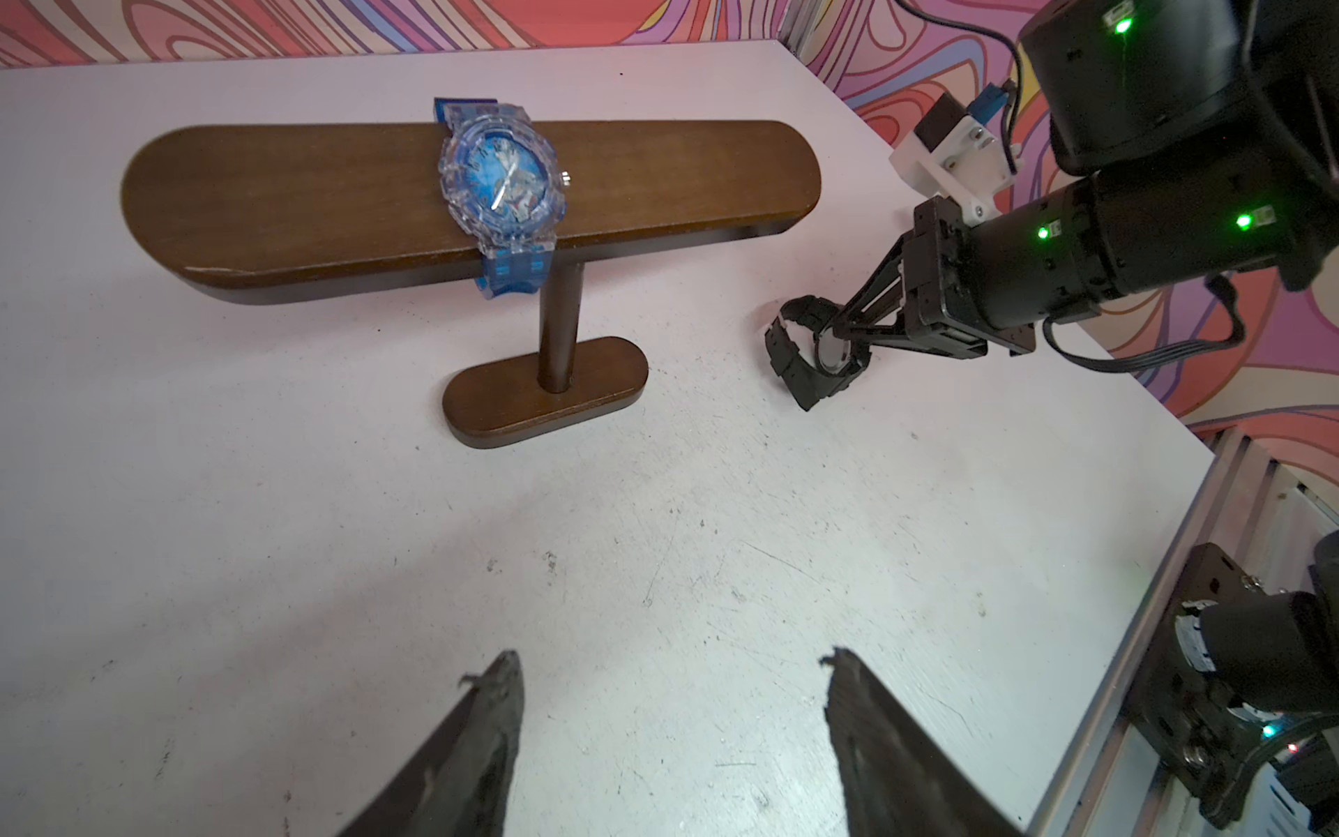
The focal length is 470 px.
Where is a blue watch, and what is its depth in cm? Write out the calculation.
Position in the image: (504, 184)
Edge pixels: (445, 199), (564, 191)
Size in pixels = sqrt((564 - 445)^2 + (199 - 191)^2) = 119 px
True size: about 3.6 cm
Depth = focal length * true size / size in pixels = 470 * 3.6 / 119 = 14.2 cm
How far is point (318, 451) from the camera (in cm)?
25.0
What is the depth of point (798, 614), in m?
0.275
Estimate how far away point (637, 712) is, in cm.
23.0
